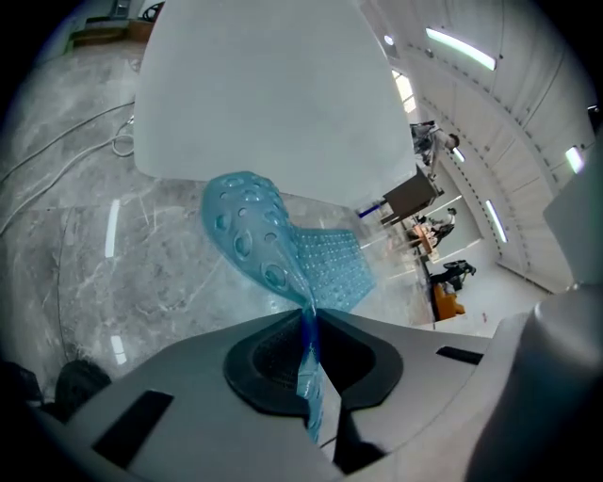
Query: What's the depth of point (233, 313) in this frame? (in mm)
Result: Roughly 288 mm.
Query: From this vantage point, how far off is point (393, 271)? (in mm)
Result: Roughly 1228 mm.
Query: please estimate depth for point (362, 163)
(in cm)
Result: Roughly 56.9 cm.
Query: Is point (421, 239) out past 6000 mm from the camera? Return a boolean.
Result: False
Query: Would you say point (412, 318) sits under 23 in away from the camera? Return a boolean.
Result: False
